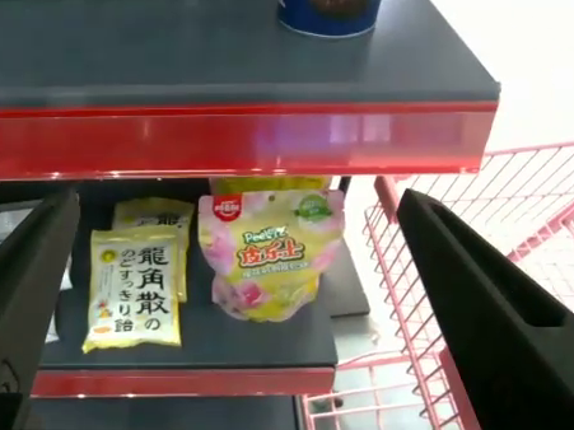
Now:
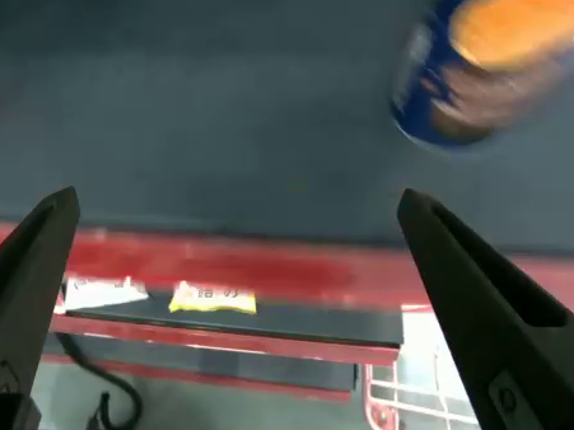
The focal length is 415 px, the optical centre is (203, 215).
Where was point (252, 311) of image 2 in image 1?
[176, 342]
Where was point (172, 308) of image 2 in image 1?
[86, 348]
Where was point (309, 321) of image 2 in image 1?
[240, 349]
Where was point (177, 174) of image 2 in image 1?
[76, 69]
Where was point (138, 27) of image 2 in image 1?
out of view
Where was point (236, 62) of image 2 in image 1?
[137, 3]
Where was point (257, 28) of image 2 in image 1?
out of view
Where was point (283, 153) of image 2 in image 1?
[180, 52]
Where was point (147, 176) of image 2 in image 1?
[44, 71]
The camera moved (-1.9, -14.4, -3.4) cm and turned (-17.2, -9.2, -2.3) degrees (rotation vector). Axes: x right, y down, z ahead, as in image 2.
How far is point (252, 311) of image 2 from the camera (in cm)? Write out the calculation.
Match in image 1: (176, 342)
Lens distortion: small
With the camera's turn undone = (176, 342) rotated by (17.2, 9.2, 2.3) degrees = (241, 214)
Disparity in y = 214 - 311 = -97 px
Pixels from centre = 214 - 215 = -1 px
Depth = (focal length * move down - pixels from centre * move ahead) / disparity = (415 * (-14.4) - (-1) * (-3.4)) / (-97) = (-5976 - 3.4) / (-97) = -5979.4 / (-97) = 61.6 cm
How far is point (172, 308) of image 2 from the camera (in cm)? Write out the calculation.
Match in image 1: (86, 348)
Lens distortion: small
With the camera's turn undone = (86, 348) rotated by (17.2, 9.2, 2.3) degrees = (157, 214)
Disparity in y = 214 - 308 = -94 px
Pixels from centre = 214 - 215 = -1 px
Depth = (focal length * move down - pixels from centre * move ahead) / disparity = (415 * (-14.4) - (-1) * (-3.4)) / (-94) = (-5976 - 3.4) / (-94) = -5979.4 / (-94) = 63.6 cm
